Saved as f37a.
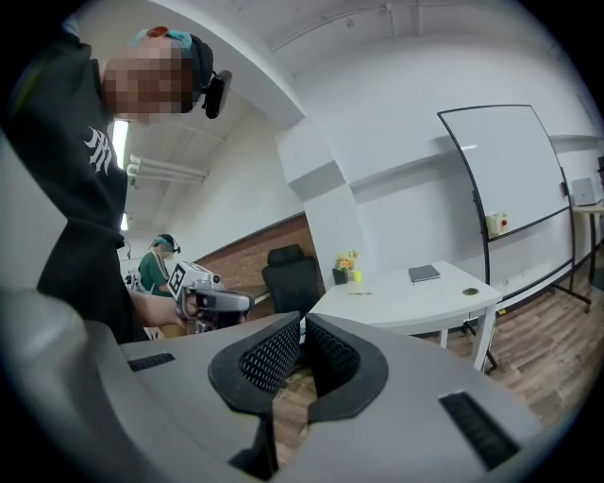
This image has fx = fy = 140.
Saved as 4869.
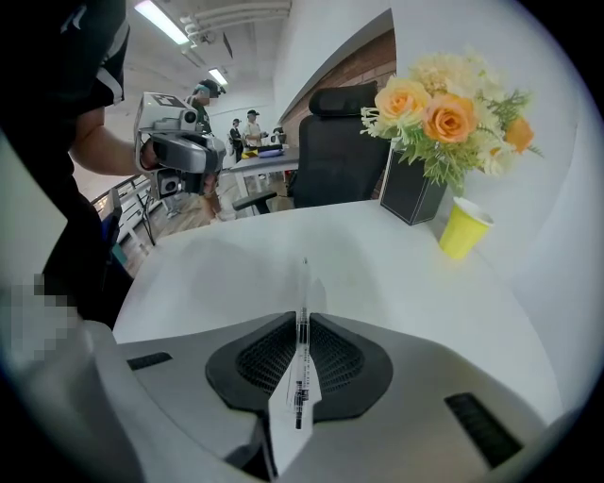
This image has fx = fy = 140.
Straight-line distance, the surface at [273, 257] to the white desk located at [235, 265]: 48 millimetres.
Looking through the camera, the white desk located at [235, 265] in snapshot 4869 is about 163 millimetres away.
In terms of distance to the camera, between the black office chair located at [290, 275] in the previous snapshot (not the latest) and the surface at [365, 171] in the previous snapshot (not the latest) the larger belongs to the black office chair located at [290, 275] in the previous snapshot (not the latest).
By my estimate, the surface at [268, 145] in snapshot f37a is 1122 millimetres from the camera.
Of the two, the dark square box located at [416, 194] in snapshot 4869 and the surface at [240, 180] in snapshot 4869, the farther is the surface at [240, 180] in snapshot 4869.
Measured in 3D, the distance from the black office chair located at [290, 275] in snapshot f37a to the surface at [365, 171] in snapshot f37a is 870 millimetres.
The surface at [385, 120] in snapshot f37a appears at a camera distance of 664 millimetres.
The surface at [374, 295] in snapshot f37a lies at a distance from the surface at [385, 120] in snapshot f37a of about 1032 millimetres.
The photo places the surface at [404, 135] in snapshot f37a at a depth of 629 millimetres.
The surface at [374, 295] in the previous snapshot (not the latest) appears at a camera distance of 580 millimetres.
